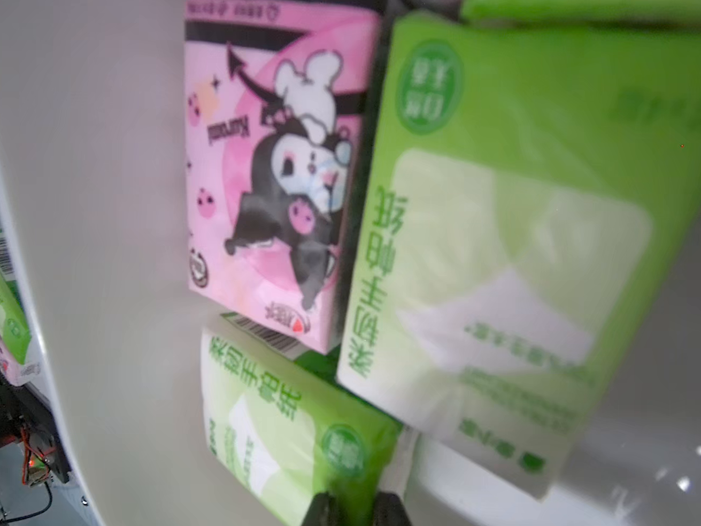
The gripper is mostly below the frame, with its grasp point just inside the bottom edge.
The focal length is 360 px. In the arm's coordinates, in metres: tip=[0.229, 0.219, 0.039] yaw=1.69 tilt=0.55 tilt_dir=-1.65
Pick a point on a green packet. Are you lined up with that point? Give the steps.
Green packet: pixel (556, 139)
Where the gripper would land: (346, 513)
Gap right in the picture ≈ 0.033 m
Gap up in the picture ≈ 0.084 m
Picture right, in the arm's axes = (cos(yaw), sin(yaw)) = (cos(1.69), sin(1.69)) = (-0.119, 0.993)
Picture up, in the arm's axes = (-sin(yaw), cos(yaw)) = (-0.993, -0.119)
Move = gap right * picture right + gap up * picture up = 0.033 * (-0.119, 0.993) + 0.084 * (-0.993, -0.119) = (-0.087, 0.023) m
Target = tip + move = (0.229, 0.219) + (-0.087, 0.023) = (0.142, 0.242) m
Distance to move = sqrt((-0.087)^2 + 0.023^2) = 0.090 m
Lined up (within 0.02 m)? 0.090 >= 0.02, so no
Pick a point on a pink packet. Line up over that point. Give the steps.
Pink packet: pixel (278, 50)
Where the gripper would land: (346, 513)
Gap right in the picture ≈ -0.017 m
Gap up in the picture ≈ 0.100 m
Picture right, in the arm's axes = (cos(yaw), sin(yaw)) = (cos(1.69), sin(1.69)) = (-0.119, 0.993)
Picture up, in the arm's axes = (-sin(yaw), cos(yaw)) = (-0.993, -0.119)
Move = gap right * picture right + gap up * picture up = -0.017 * (-0.119, 0.993) + 0.100 * (-0.993, -0.119) = (-0.097, -0.029) m
Target = tip + move = (0.229, 0.219) + (-0.097, -0.029) = (0.132, 0.190) m
Distance to move = sqrt((-0.097)^2 + (-0.029)^2) = 0.101 m
Lined up before moving (within 0.02 m)? 0.101 >= 0.02, so no
